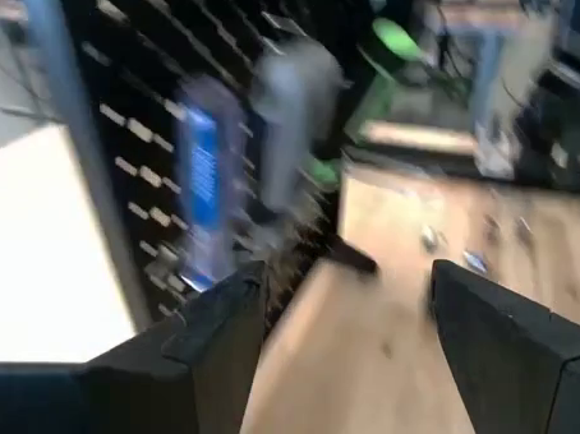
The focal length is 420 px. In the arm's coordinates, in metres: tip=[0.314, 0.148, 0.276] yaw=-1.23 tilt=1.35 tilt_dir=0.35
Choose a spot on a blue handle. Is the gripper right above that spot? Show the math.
Blue handle: pixel (202, 178)
Where the gripper would land: below the image
Error right in the image ≈ -0.058 m
Error up in the image ≈ 0.068 m
Image right, in the arm's axes = (cos(yaw), sin(yaw)) = (cos(-1.23), sin(-1.23)) = (0.334, -0.942)
Image up, in the arm's axes = (-sin(yaw), cos(yaw)) = (0.942, 0.334)
Move = error right × image right + error up × image up = -0.058 × (0.334, -0.942) + 0.068 × (0.942, 0.334) = (0.045, 0.077) m
Target = tip + move = (0.314, 0.148) + (0.045, 0.077) = (0.359, 0.225) m
Length of the move = √(0.045² + 0.077²) = 0.089 m
Lined up (within 0.02 m)? 0.089 ≥ 0.02, so no
